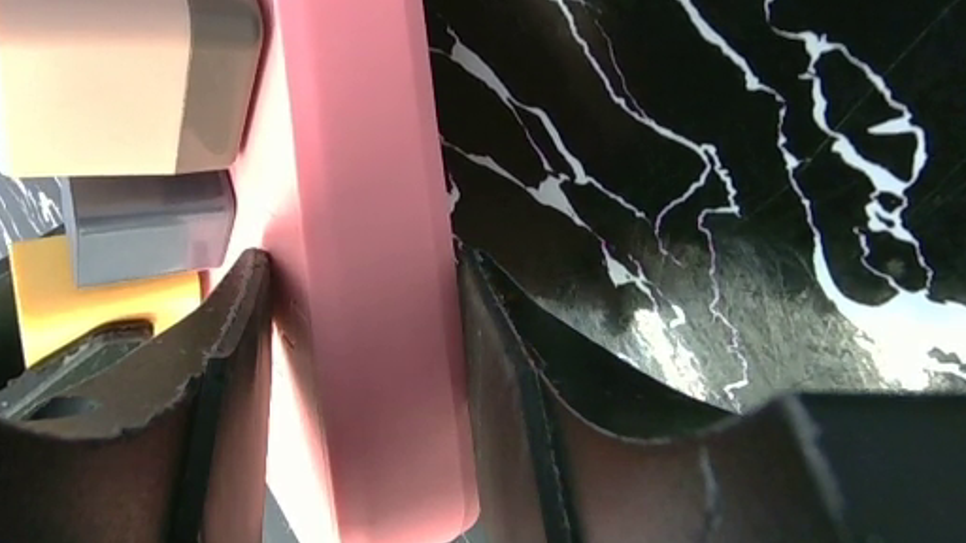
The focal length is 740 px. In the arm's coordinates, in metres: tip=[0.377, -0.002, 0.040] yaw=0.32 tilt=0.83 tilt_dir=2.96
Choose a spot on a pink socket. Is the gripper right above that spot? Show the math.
Pink socket: pixel (340, 185)
Going straight down, the gripper lands at: (480, 200)
Gap right in the picture ≈ 0.004 m
Gap up in the picture ≈ 0.026 m
Picture right, in the arm's axes = (cos(yaw), sin(yaw)) = (cos(0.32), sin(0.32)) = (0.949, 0.315)
Picture up, in the arm's axes = (-sin(yaw), cos(yaw)) = (-0.315, 0.949)
Move = gap right × picture right + gap up × picture up = 0.004 × (0.949, 0.315) + 0.026 × (-0.315, 0.949) = (-0.004, 0.026) m
Goal = tip + move = (0.377, -0.002) + (-0.004, 0.026) = (0.373, 0.024) m
Length of the move = √((-0.004)² + 0.026²) = 0.026 m
Lined up (within 0.02 m)? 0.026 ≥ 0.02, so no
